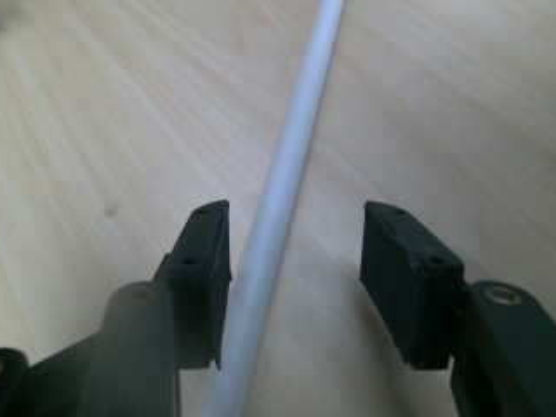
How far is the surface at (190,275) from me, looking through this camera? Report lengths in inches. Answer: approx. 3 in
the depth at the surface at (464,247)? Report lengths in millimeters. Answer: approx. 128 mm
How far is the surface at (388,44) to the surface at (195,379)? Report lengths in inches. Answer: approx. 6 in
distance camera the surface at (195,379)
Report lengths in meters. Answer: approx. 0.10 m
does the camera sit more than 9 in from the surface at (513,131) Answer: no
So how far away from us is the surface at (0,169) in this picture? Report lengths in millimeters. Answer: approx. 154 mm
